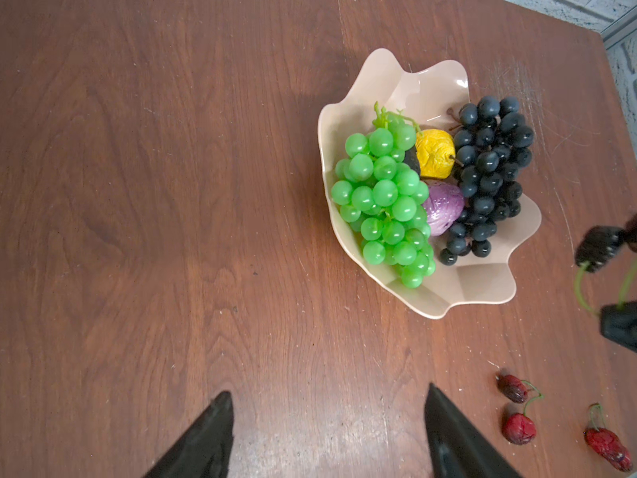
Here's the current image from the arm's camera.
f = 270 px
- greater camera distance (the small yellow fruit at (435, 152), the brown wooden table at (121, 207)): small yellow fruit
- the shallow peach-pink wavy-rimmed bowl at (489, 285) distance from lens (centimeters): 25.6
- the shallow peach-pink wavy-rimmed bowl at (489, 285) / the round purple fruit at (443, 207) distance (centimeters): 8.5
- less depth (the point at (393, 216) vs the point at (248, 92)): point at (393, 216)
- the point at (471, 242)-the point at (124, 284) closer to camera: point at (124, 284)
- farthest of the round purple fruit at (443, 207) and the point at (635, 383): point at (635, 383)
